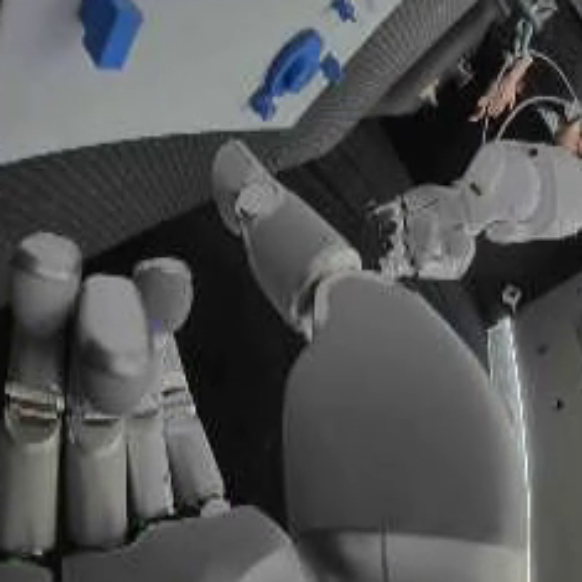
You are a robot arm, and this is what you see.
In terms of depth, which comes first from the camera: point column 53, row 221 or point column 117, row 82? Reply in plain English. Of the two, point column 53, row 221 and point column 117, row 82, the one nearest the camera is point column 117, row 82.
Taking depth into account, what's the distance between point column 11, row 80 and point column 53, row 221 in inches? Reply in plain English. Point column 11, row 80 and point column 53, row 221 are 4.6 inches apart.
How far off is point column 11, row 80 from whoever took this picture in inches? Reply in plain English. In camera coordinates, point column 11, row 80 has a depth of 3.7 inches.
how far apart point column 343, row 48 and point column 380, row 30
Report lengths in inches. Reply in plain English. As the crow flies, point column 343, row 48 to point column 380, row 30 is 3.5 inches.
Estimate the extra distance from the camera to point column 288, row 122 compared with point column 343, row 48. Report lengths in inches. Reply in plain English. The distance from the camera to point column 288, row 122 exceeds that to point column 343, row 48 by 3.1 inches.
